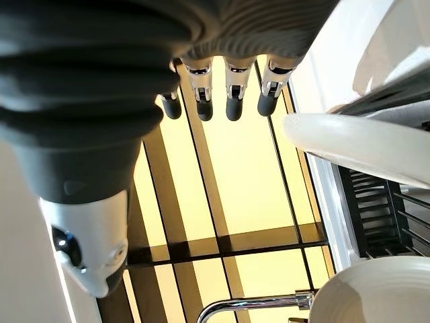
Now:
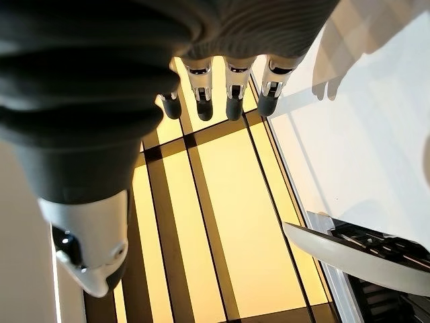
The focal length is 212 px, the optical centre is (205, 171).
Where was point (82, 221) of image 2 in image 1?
on the gripper
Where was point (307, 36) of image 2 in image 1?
on the gripper
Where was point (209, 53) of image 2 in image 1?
on the gripper
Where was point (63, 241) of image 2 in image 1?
on the gripper
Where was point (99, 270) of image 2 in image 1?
on the gripper
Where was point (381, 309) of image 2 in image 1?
[375, 227]
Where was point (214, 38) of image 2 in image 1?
on the gripper
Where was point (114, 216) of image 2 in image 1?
on the gripper
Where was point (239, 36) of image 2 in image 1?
on the gripper
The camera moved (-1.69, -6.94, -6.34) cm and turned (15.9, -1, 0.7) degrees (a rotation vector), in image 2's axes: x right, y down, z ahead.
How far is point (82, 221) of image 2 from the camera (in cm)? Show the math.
In image 1: it moves with the camera, so can't triangulate
Depth ≈ 6.6 cm
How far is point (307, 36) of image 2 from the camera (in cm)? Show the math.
In image 1: it moves with the camera, so can't triangulate
Depth ≈ 7.8 cm
